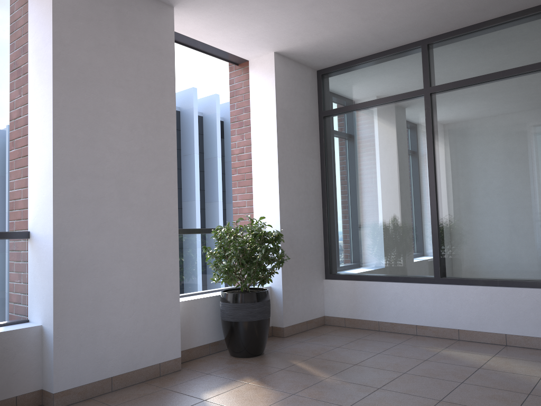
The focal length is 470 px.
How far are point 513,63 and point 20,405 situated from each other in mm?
4606

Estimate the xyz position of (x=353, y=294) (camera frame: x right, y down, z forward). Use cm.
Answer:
(89, 97, 501)

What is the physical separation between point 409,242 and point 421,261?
0.71ft

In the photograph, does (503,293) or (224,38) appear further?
(224,38)

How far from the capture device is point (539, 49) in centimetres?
401

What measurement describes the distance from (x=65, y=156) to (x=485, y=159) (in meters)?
3.51

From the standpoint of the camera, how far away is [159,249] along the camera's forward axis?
11.7 feet

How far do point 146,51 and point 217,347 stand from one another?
255 cm

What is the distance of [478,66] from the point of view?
14.2 feet

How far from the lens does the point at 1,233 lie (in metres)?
3.01

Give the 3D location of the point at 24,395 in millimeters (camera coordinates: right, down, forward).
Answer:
(-1515, 1184, 2880)

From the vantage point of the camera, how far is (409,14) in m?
4.09

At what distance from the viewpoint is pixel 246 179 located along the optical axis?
16.5 ft

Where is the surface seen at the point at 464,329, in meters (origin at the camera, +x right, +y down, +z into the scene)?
(1.77, 1.15, 4.27)

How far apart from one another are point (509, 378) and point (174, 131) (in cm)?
302

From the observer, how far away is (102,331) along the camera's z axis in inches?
124

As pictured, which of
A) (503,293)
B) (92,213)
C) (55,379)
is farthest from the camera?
(503,293)

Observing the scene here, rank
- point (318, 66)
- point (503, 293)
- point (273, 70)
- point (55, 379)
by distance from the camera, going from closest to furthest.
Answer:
point (55, 379) → point (503, 293) → point (273, 70) → point (318, 66)

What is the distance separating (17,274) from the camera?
10.1 ft

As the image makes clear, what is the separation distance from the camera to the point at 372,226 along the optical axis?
4960 millimetres

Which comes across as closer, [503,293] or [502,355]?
[502,355]

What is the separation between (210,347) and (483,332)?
2.42 m
